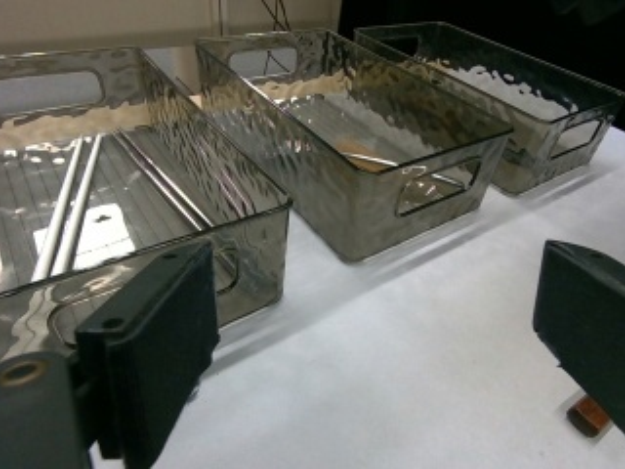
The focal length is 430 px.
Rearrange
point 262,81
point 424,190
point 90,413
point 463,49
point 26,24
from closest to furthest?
point 90,413 → point 424,190 → point 262,81 → point 463,49 → point 26,24

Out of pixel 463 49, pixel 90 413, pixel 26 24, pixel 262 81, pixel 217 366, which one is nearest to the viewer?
pixel 90 413

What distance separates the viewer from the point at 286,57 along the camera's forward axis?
0.47 meters

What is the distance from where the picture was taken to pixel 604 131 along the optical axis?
0.41 metres

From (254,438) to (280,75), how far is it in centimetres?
38.8

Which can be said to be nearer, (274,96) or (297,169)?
(297,169)

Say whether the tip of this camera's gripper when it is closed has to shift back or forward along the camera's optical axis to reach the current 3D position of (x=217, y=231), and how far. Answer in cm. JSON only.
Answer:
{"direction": "forward", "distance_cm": 8.8}

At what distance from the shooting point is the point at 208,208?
1.077 ft

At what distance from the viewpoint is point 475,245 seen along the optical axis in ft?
1.06

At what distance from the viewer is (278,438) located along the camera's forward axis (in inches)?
8.01

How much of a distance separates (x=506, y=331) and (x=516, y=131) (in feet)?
0.60

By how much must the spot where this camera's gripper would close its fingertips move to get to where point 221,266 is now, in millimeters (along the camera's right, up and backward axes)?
(-63, -9, -105)

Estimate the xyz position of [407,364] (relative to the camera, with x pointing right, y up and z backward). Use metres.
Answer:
(0.054, -0.074, -0.238)

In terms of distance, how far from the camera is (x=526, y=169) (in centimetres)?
36.1

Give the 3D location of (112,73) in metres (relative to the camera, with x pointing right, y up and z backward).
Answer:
(-0.172, 0.140, -0.379)

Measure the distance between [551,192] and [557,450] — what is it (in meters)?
0.26

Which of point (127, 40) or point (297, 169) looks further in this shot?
point (127, 40)

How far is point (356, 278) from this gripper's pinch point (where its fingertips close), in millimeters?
177

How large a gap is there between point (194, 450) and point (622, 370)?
18.3 centimetres

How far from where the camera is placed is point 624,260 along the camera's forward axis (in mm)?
321

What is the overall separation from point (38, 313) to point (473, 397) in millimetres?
210

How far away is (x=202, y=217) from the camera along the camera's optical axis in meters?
0.32

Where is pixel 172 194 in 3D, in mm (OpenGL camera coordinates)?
(-108, 31, -340)

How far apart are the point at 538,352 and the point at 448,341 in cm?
5.6

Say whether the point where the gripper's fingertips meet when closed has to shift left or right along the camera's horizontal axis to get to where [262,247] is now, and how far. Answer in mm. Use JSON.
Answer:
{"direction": "left", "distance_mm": 44}

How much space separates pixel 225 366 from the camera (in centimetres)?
23.2

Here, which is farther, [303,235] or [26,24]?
[26,24]
